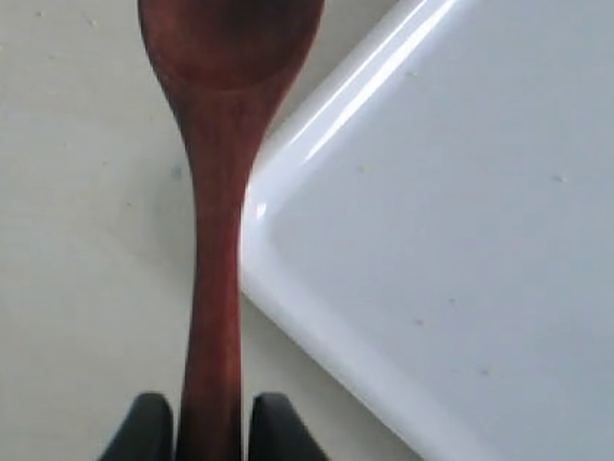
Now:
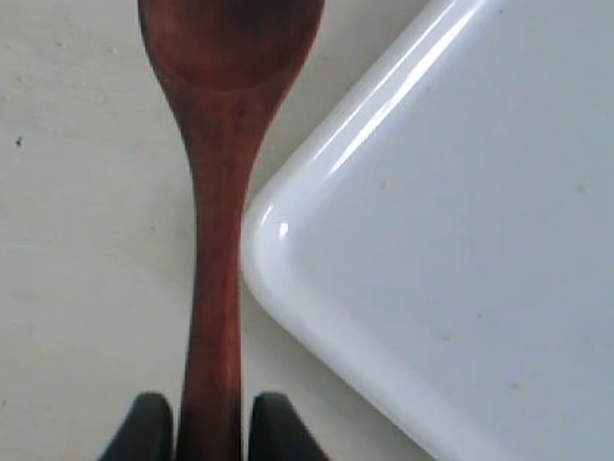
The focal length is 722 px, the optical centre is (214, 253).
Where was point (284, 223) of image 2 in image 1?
[262, 204]
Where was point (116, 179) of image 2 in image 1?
[94, 154]
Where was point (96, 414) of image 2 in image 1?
[67, 391]
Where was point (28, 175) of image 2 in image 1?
[3, 147]
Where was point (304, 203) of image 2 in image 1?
[283, 184]
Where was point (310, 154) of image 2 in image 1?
[291, 135]
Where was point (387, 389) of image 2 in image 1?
[359, 372]
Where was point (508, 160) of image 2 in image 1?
[487, 148]
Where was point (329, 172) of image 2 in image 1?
[309, 154]
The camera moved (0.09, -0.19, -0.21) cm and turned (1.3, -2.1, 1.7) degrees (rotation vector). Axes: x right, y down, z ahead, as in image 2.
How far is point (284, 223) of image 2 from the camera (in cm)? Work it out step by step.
In image 1: (262, 204)
Lens distortion: small
Without the rotation = (262, 204) rotated by (-1.3, 2.1, -1.7) degrees = (287, 219)
Parallax in y = 219 - 223 = -4 px, too small to triangulate
Depth by eye ≈ 26.7 cm
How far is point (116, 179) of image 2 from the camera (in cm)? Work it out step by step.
In image 1: (94, 154)
Lens distortion: small
Without the rotation = (94, 154) rotated by (-1.3, 2.1, -1.7) degrees = (119, 174)
Parallax in y = 174 - 179 = -5 px, too small to triangulate
Depth by eye ≈ 28.4 cm
